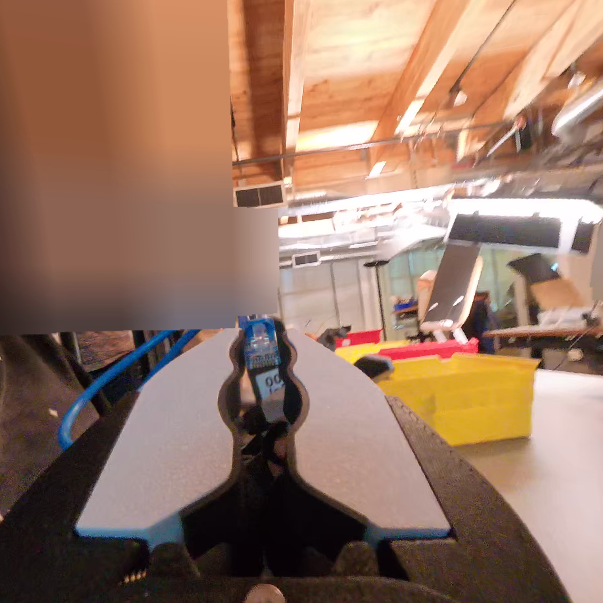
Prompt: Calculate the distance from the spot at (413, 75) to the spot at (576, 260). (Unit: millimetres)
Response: About 3160 millimetres apart.

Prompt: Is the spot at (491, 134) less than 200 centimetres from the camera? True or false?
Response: false

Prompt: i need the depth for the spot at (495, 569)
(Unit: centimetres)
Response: Somewhere near 5.6 centimetres.

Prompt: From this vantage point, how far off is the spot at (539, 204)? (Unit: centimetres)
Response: Roughly 86.6 centimetres.

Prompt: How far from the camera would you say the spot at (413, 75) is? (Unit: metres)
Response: Looks like 4.064 metres.

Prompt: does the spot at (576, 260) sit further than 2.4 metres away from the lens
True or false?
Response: true

